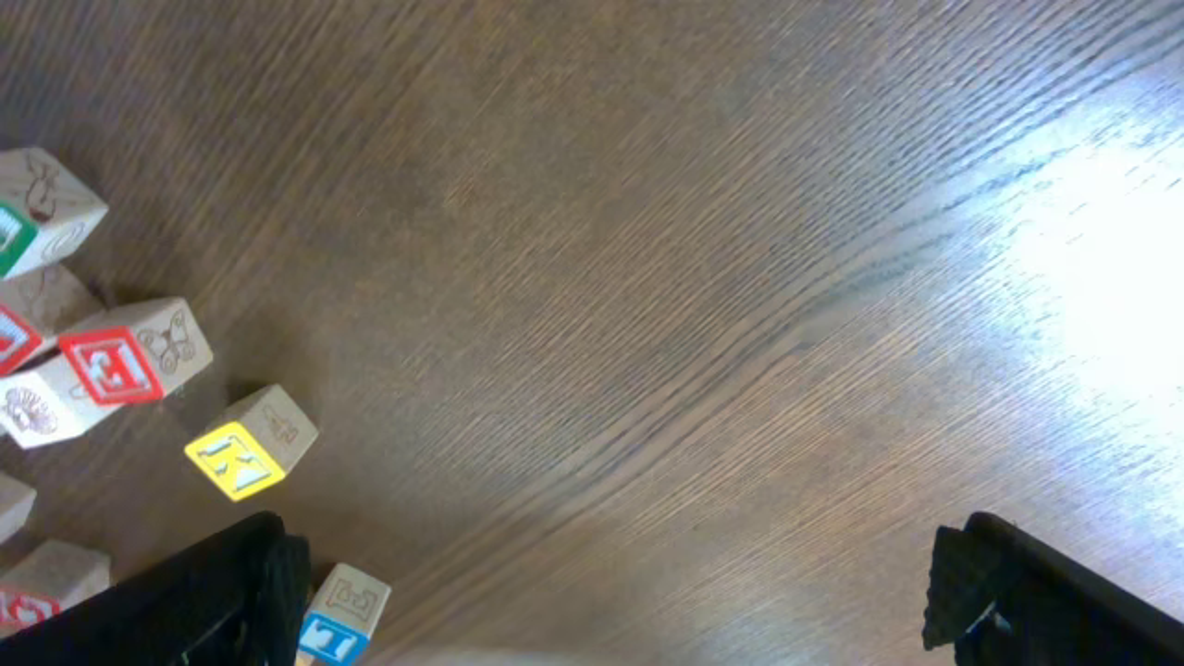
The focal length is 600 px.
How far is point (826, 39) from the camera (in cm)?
19.0
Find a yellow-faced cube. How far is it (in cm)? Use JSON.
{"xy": [224, 452], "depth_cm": 23.5}
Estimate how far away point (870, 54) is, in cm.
19.1
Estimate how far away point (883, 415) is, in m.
0.248
